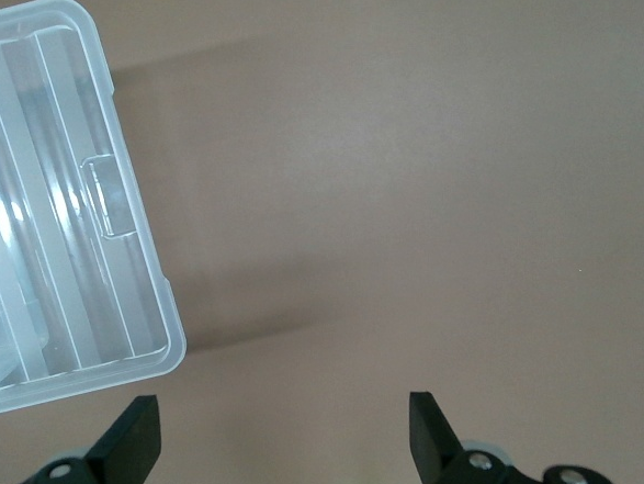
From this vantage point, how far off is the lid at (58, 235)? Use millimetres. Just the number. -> 600
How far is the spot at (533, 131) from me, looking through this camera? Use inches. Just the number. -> 24.0
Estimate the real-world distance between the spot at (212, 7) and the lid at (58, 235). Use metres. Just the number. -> 0.389
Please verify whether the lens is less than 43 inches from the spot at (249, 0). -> yes
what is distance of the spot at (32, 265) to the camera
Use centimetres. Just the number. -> 61.0
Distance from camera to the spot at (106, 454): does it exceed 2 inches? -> yes
